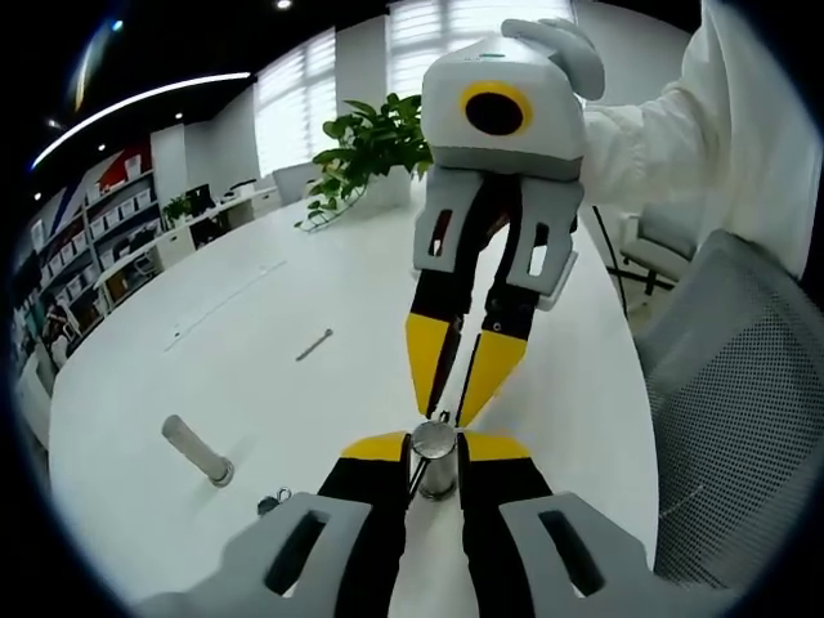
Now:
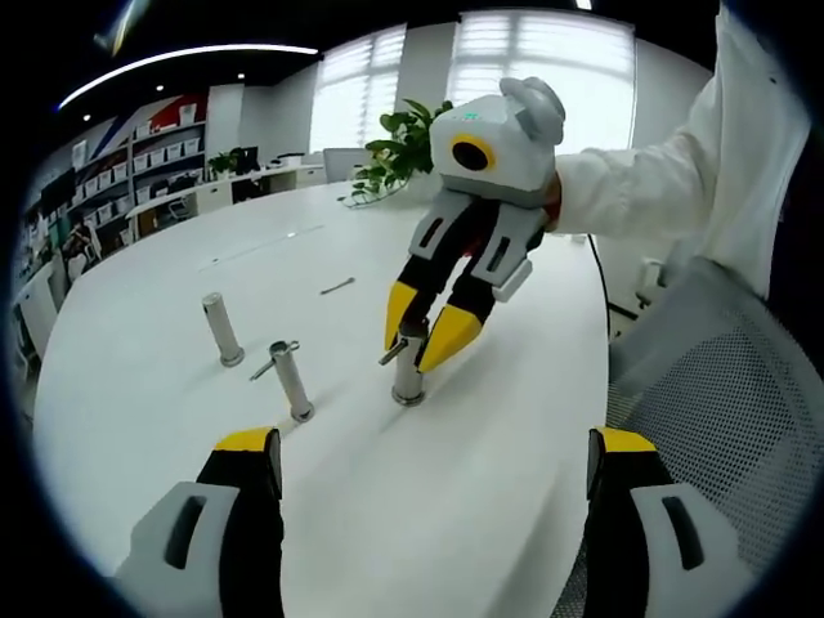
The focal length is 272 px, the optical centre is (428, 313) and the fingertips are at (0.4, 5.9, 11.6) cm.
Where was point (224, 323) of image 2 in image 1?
[195, 445]
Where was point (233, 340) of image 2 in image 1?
[215, 457]
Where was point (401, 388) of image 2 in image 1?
[427, 485]
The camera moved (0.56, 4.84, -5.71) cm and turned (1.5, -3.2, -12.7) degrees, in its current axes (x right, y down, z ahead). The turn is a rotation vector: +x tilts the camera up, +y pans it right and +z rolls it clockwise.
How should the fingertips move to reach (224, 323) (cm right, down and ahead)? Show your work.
Same point in image 1: (195, 445)
Lens distortion: too large to triangulate
Depth by eye ~ 18.1 cm
Right of the camera ~ -17.2 cm
Down from the camera ~ 0.8 cm
Offset = (right, down, depth) - fingertips = (-17.2, 0.8, 18.1) - (0.4, 5.9, 11.6) = (-17.6, -5.1, 6.5) cm
Between the fingers? no
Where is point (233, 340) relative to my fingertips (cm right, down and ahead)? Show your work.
Same point in image 1: (215, 457)
Lens distortion: too large to triangulate
Depth by eye ~ 19.5 cm
Right of the camera ~ -17.3 cm
Down from the camera ~ 2.4 cm
Offset = (right, down, depth) - fingertips = (-17.3, 2.4, 19.5) - (0.4, 5.9, 11.6) = (-17.7, -3.5, 7.9) cm
Between the fingers? no
